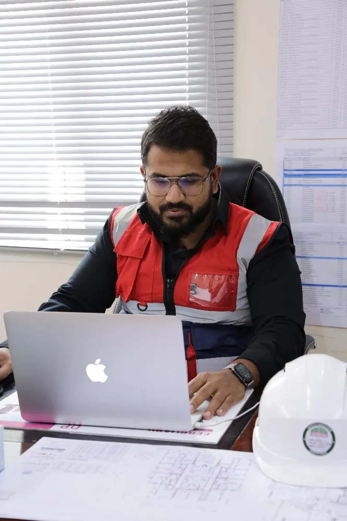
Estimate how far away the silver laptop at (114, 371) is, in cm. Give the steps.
Edge pixels: (13, 367), (187, 374)
True span ≈ 27.2 cm
Apparent span = √((187 - 13)² + (374 - 367)²) = 174 px
Focal length ≈ 1250 px
Distance = focal length · true span / apparent span = 1250 · 27.2 / 174 = 195.4 cm
